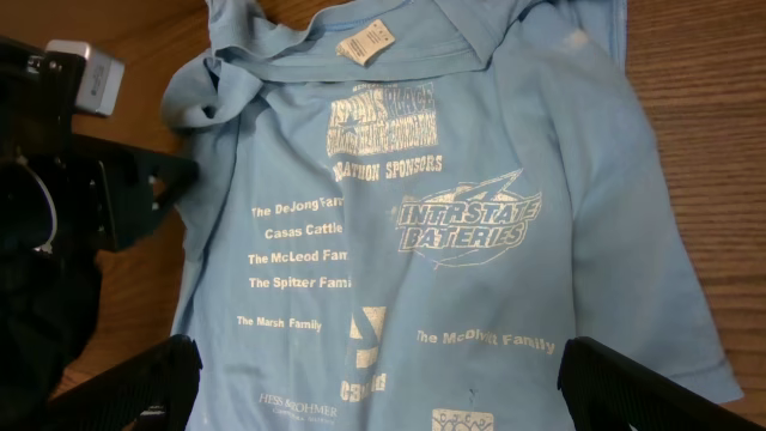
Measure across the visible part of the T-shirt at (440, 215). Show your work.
Physical span ≈ 37.3 cm
Endpoints: (182, 215), (673, 215)
Span in pixels = 673 − 182 = 491 px
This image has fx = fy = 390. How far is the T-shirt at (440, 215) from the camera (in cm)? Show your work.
Depth = focal length × physical span / span in pixels = 390 × 37.3 / 491 = 29.6 cm
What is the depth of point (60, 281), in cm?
40.5
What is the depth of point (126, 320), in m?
0.396
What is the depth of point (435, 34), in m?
0.286
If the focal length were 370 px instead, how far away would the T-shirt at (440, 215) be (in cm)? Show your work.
Depth = focal length × physical span / span in pixels = 370 × 37.3 / 491 = 28.1 cm
